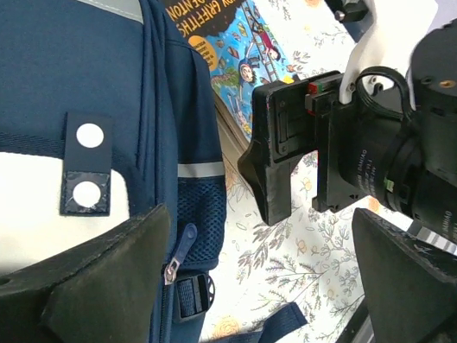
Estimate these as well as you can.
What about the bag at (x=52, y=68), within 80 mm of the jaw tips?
nope
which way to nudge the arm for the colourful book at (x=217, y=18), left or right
With the gripper as reference, the colourful book at (x=217, y=18) sits to the left.
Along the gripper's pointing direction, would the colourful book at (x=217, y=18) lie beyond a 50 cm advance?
nope
